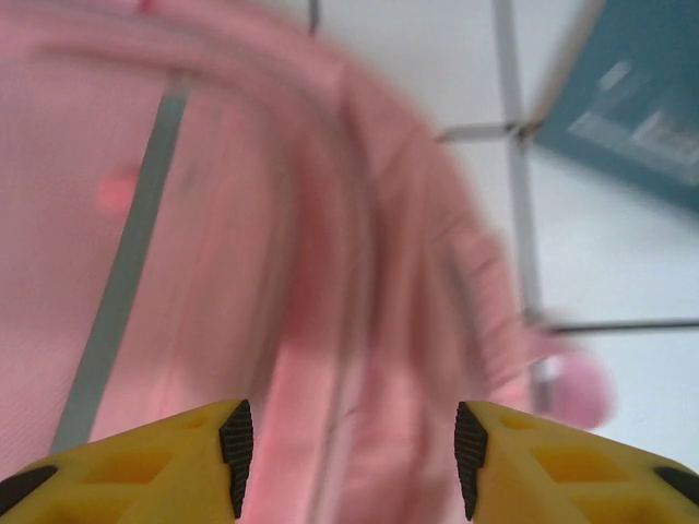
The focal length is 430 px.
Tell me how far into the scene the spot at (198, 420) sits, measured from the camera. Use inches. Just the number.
3.1

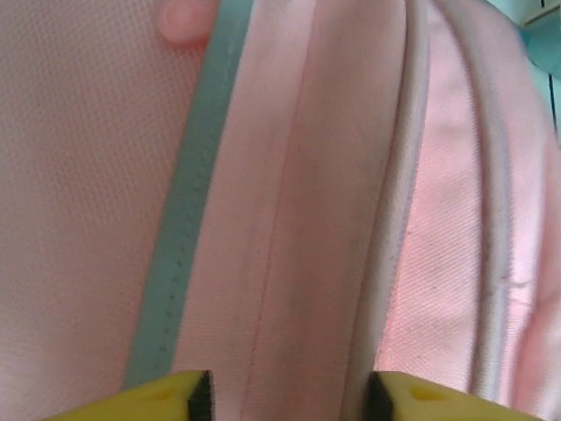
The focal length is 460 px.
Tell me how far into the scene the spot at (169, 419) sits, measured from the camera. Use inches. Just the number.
2.7

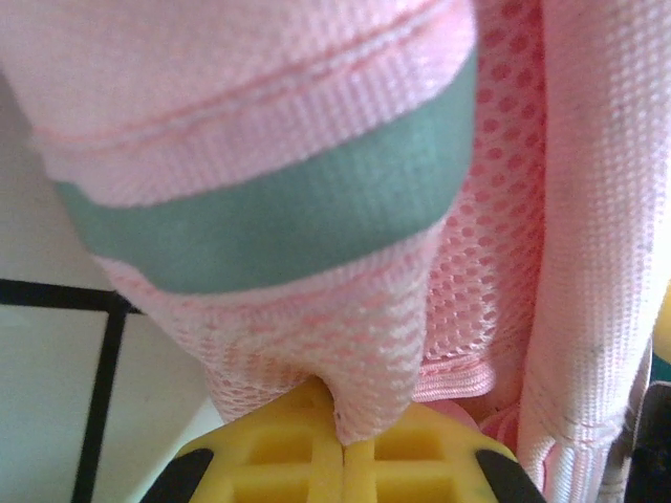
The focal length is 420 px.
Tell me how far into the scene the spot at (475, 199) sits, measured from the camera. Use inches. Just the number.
2.7

